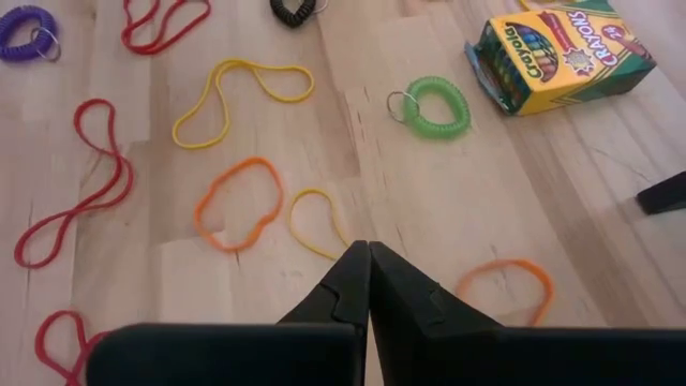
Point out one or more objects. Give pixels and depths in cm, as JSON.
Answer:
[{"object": "crayon box", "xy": [558, 54], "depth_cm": 24.3}]

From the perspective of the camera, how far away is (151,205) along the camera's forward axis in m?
0.224

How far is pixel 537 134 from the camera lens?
247mm

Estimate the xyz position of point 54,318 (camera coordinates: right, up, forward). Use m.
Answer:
(-0.163, -0.071, 0.196)

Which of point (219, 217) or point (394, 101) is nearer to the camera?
point (219, 217)

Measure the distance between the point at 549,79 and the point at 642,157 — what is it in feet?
0.286

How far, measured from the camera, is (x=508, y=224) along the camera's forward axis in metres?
0.220

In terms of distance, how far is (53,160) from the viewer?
23.7 centimetres

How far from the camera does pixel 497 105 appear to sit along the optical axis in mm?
257

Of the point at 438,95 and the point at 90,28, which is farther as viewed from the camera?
the point at 90,28

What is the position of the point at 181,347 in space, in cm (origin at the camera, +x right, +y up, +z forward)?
(-1.6, -1.5, 3.5)

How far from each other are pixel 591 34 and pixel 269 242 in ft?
0.892

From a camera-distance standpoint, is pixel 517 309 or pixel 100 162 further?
pixel 100 162

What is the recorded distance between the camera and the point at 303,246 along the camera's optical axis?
0.214 metres

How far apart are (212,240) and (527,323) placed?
0.192 meters

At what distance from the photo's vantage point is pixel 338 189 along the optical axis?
9.02 inches

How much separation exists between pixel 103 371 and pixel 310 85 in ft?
0.820

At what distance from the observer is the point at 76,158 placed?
23.7 cm
